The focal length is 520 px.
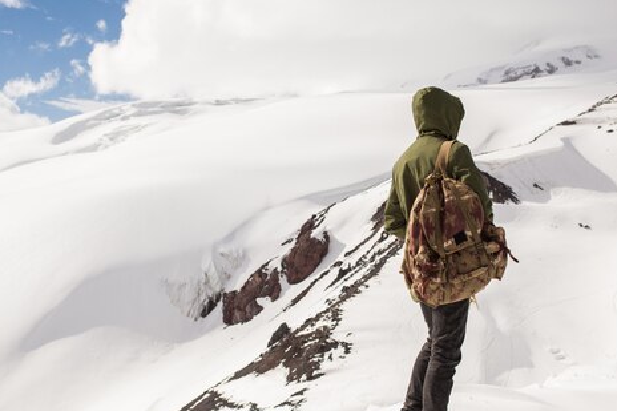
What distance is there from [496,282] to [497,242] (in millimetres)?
17539

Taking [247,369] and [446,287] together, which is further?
[247,369]

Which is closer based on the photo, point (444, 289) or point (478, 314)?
point (444, 289)

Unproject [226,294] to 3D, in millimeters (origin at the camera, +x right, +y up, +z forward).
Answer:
(-6359, -6954, 40805)

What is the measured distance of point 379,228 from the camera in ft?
108

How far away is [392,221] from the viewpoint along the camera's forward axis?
4.81 m

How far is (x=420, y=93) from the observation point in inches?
178

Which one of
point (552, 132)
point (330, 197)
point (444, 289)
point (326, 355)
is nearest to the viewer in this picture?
point (444, 289)

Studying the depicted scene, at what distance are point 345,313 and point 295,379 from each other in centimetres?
413

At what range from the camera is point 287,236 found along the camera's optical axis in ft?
149

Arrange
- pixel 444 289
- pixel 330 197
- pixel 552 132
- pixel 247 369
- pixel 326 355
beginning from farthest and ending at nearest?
pixel 330 197, pixel 552 132, pixel 247 369, pixel 326 355, pixel 444 289

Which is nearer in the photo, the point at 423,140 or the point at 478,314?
the point at 423,140

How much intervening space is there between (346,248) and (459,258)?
31978 mm

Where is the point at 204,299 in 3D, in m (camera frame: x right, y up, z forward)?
(-8.26, -7.50, 41.58)

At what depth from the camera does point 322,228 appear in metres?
39.7

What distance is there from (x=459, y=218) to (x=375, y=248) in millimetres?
25240

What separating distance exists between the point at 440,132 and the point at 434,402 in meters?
2.26

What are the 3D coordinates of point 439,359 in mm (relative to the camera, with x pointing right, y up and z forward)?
(1084, -1276, 4236)

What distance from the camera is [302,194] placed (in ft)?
174

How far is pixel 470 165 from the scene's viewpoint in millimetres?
4125

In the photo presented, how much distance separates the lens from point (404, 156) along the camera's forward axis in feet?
14.9

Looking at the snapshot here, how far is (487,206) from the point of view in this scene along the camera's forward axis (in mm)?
4222

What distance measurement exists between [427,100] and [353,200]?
3716 centimetres
